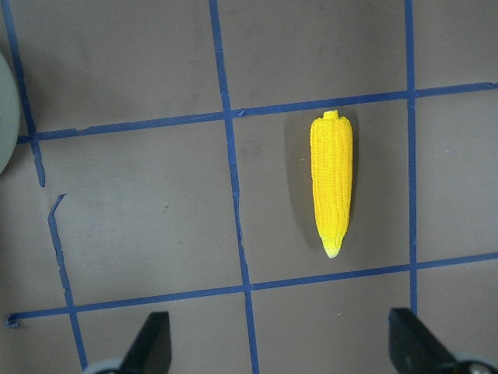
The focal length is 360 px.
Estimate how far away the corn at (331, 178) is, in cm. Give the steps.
Real size ≈ 18.7 cm
Endpoints: (331, 111), (331, 257)
Size in pixels = 257 − 111 = 146 px
Depth = focal length × real size / size in pixels = 360 × 18.7 / 146 = 46.1 cm
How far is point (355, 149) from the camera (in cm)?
47.3
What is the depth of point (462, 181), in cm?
49.0
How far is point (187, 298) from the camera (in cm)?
50.4
